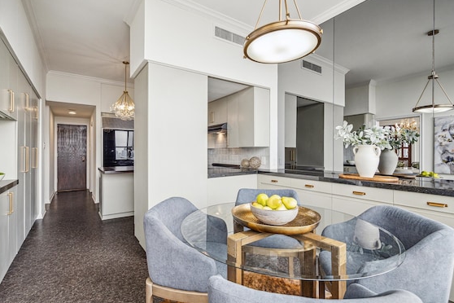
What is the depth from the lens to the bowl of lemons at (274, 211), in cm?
130.4
